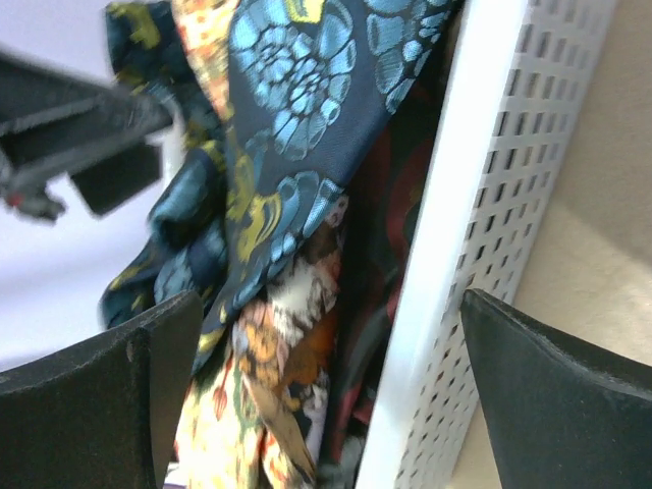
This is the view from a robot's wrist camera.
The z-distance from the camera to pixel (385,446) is 0.155 meters.
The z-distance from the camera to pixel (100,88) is 0.221 meters.
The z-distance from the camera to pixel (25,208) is 0.230 meters.
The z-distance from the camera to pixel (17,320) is 0.629 meters.
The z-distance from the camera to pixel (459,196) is 0.119 meters.
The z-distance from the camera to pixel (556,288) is 0.187 meters.
